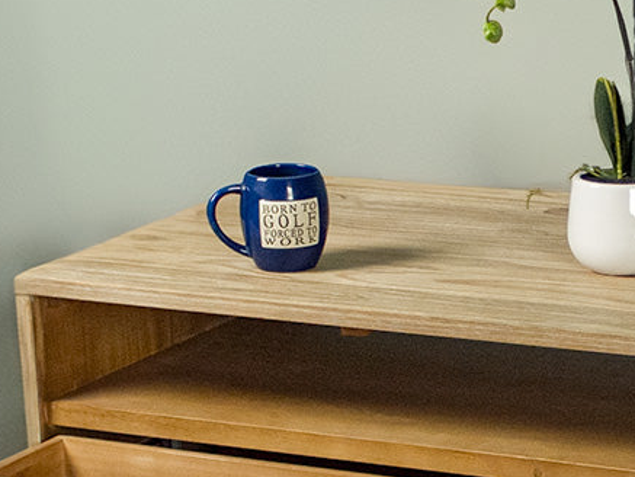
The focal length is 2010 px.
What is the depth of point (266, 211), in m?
1.985
